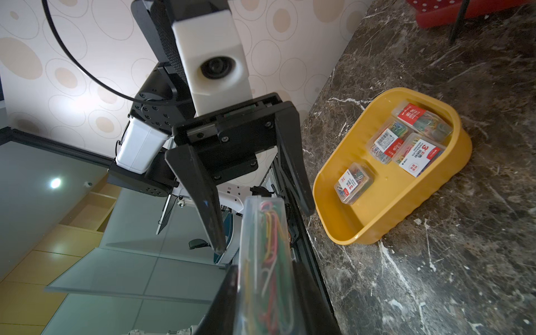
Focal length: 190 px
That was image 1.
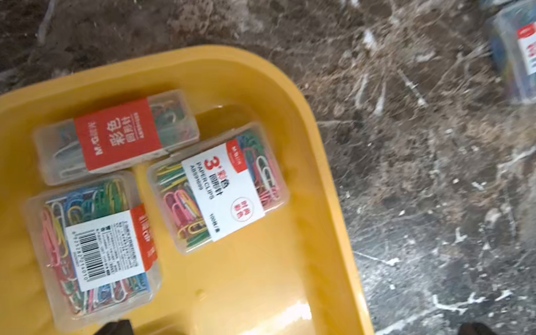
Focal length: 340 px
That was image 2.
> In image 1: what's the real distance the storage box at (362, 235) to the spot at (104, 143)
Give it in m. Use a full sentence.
Between the storage box at (362, 235) and the spot at (104, 143), the distance is 0.906 metres.
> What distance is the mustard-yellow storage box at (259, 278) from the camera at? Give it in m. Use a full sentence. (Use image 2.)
In camera coordinates, the mustard-yellow storage box at (259, 278) has a depth of 0.225 metres.
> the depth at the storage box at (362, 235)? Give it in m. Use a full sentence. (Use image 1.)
The range from the camera to the storage box at (362, 235) is 0.279 metres.
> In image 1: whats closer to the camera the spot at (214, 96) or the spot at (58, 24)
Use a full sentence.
Between the spot at (214, 96) and the spot at (58, 24), the one that comes first in depth is the spot at (214, 96).
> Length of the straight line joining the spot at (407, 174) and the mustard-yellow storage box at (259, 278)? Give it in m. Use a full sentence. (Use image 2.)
As the crow flies, the spot at (407, 174) to the mustard-yellow storage box at (259, 278) is 0.127 metres.
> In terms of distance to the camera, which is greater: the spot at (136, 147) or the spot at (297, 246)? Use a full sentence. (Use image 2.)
Of the spot at (136, 147) and the spot at (297, 246), the one farther from the camera is the spot at (297, 246).
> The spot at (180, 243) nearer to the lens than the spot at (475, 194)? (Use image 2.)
yes
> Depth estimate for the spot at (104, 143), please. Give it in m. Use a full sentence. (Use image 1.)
The depth of the spot at (104, 143) is 0.721 metres.
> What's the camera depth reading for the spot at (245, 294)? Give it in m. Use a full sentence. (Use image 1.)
Along the camera's viewing axis, the spot at (245, 294) is 0.073 metres out.
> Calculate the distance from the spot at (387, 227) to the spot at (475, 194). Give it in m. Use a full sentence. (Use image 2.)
Measured in 3D, the distance from the spot at (387, 227) to the spot at (475, 194) is 0.080 metres.
